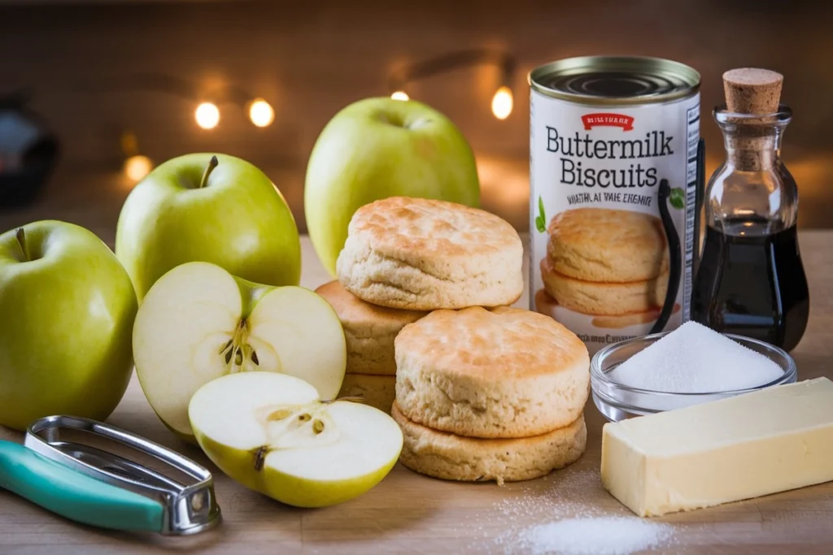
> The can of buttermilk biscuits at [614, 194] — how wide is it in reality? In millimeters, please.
67 mm
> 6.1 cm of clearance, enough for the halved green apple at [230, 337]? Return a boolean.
false
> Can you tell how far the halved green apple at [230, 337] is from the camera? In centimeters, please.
63.1 cm
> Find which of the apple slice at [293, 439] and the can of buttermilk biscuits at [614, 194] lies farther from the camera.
the can of buttermilk biscuits
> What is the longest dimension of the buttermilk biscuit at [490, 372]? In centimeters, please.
7.0 cm
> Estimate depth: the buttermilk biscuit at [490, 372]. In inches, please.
23.2 in
